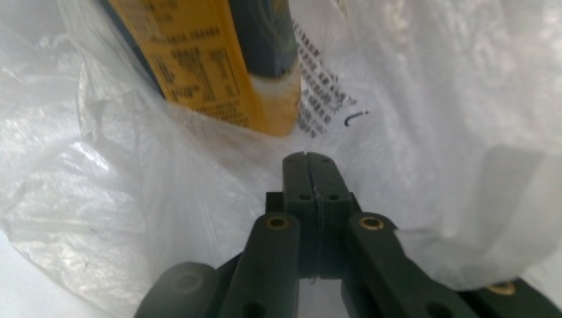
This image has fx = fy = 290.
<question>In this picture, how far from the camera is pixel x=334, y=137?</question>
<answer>4.9 inches</answer>
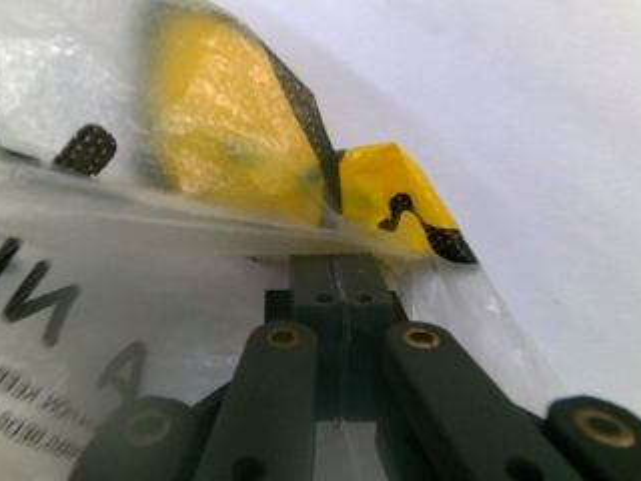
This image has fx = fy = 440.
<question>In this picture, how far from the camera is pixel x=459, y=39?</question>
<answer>5.3 inches</answer>
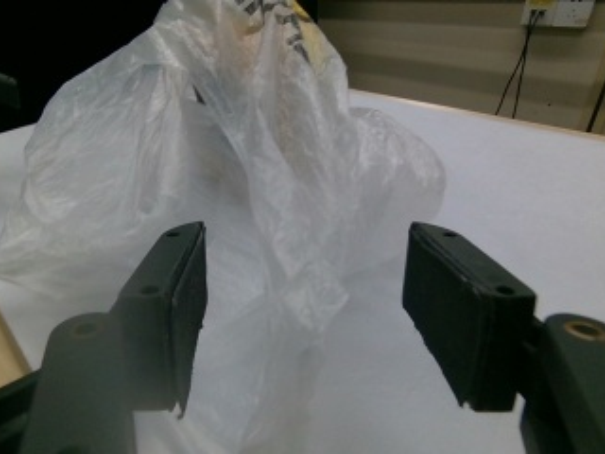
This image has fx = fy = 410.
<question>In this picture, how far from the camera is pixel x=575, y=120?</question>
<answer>56.0 inches</answer>
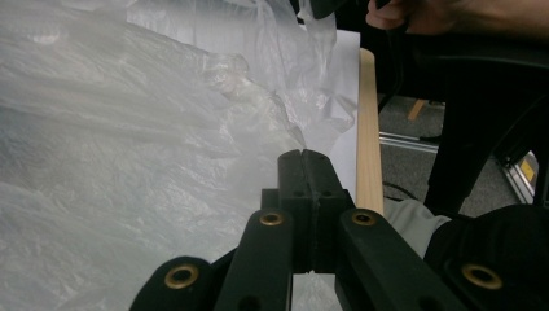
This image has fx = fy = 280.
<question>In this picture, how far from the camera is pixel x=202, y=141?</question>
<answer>8.8 inches</answer>
